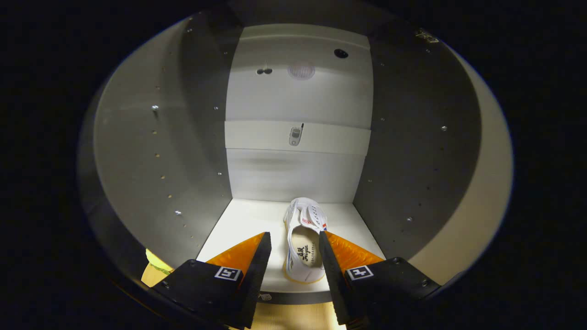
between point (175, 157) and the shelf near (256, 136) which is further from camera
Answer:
shelf near (256, 136)
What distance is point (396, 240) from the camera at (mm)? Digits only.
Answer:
186
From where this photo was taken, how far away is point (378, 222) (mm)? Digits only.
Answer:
261
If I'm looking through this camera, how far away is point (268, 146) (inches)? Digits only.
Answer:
13.0
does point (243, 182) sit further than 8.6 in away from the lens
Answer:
Yep
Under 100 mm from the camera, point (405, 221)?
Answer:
Nope
